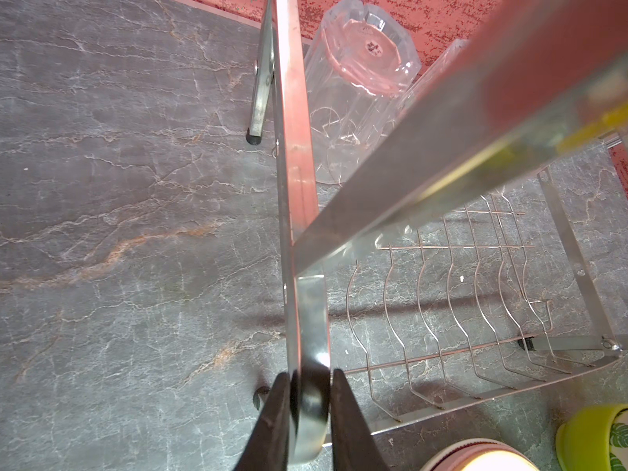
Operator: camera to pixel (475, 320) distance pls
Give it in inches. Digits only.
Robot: 12.1
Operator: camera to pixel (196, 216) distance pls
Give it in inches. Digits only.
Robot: 9.3
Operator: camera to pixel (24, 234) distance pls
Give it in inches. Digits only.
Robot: 7.5
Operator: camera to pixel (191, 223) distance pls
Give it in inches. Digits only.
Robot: 9.1
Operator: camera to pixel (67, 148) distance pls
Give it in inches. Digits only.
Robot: 8.5
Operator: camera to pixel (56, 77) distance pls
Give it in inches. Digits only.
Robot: 9.0
